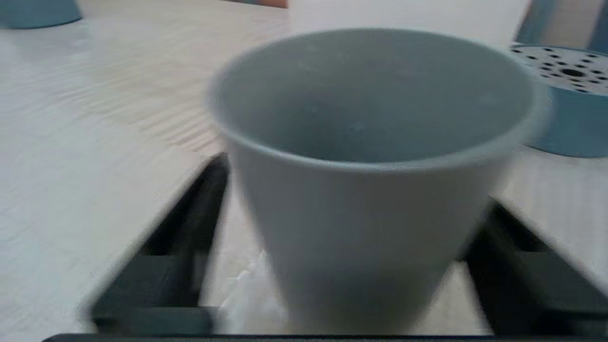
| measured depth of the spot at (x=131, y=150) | 29 centimetres |
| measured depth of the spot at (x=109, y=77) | 43 centimetres |
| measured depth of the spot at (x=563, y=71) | 26 centimetres |
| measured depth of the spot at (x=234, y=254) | 19 centimetres |
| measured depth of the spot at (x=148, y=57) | 46 centimetres |
